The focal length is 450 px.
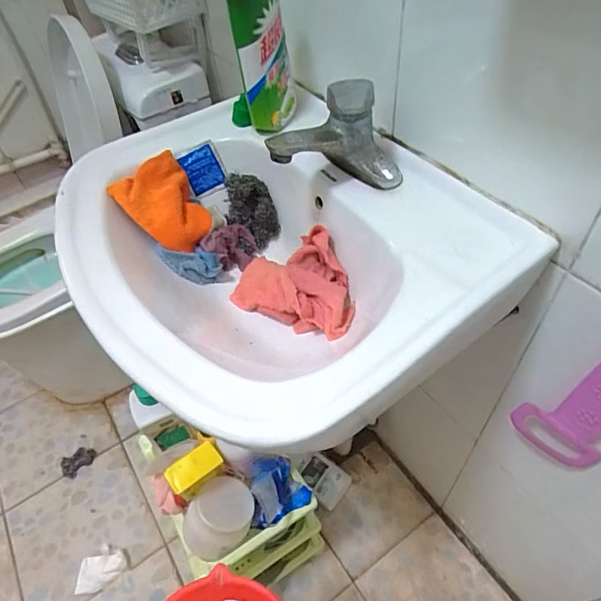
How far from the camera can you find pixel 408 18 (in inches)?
17.17

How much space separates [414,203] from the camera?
18.96 inches

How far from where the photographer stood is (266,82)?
1.810 feet

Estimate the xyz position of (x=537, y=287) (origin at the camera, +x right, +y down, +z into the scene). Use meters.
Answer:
(0.244, -0.013, 0.459)

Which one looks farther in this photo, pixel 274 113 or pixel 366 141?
pixel 274 113

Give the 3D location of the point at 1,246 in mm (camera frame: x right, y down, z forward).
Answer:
(-781, -142, 1163)

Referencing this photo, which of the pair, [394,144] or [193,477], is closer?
[394,144]

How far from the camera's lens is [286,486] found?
0.734 meters

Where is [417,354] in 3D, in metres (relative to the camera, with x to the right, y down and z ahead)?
(0.093, 0.043, 0.354)

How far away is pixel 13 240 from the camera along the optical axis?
1163 millimetres

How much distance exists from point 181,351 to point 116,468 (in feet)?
3.011

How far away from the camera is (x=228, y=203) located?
629 mm

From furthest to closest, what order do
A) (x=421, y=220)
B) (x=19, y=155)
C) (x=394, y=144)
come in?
(x=19, y=155), (x=394, y=144), (x=421, y=220)

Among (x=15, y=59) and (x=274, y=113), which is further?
(x=15, y=59)

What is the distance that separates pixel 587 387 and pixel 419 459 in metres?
0.530

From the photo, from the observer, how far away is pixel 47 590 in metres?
0.962

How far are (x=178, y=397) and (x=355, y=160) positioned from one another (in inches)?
12.39

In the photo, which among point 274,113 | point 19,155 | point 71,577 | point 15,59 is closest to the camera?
point 274,113

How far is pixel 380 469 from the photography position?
1.076 meters

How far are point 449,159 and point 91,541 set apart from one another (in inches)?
42.88

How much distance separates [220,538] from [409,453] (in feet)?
1.432

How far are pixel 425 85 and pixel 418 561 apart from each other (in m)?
0.918

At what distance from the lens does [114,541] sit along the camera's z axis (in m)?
1.019
